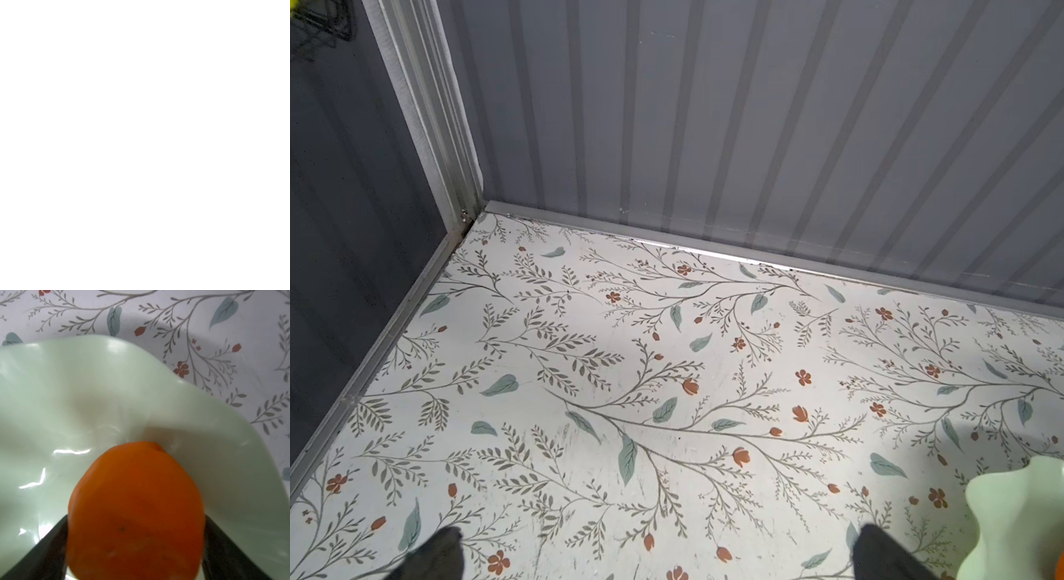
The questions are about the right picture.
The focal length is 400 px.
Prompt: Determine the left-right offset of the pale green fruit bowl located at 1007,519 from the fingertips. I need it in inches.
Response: right by 10.6

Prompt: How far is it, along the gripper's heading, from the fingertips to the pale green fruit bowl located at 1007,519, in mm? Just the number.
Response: 141

